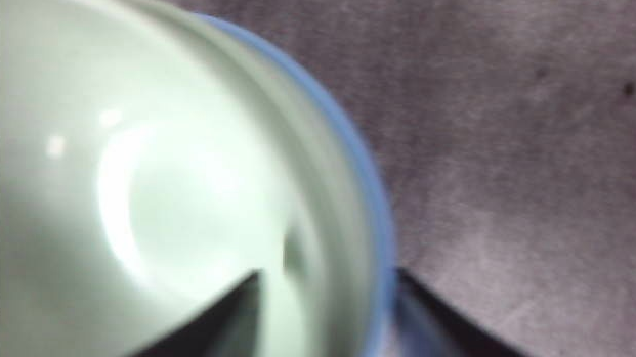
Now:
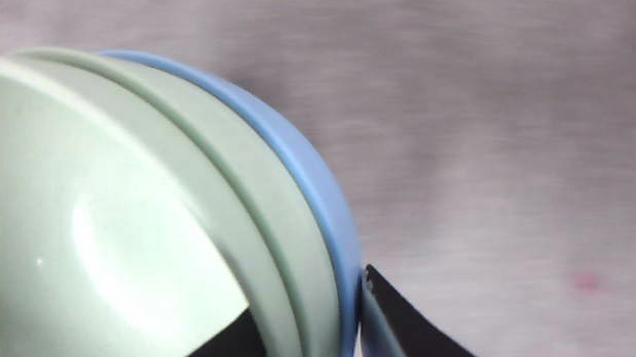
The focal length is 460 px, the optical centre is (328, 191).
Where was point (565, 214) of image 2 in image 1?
out of view
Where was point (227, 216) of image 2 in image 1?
moved
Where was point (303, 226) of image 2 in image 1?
moved
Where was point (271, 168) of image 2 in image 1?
moved
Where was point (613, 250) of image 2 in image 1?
out of view
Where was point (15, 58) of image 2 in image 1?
moved
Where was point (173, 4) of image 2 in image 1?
out of view
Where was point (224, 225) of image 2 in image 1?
moved
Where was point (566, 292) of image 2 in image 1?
out of view
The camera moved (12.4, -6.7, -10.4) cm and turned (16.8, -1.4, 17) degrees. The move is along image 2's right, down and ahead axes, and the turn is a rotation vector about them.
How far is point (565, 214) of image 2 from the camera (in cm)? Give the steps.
Match in image 1: out of view, so can't triangulate
Estimated depth: about 18.8 cm
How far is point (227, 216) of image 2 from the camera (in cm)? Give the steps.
Match in image 1: it moved, so can't triangulate
Estimated depth: about 8.4 cm
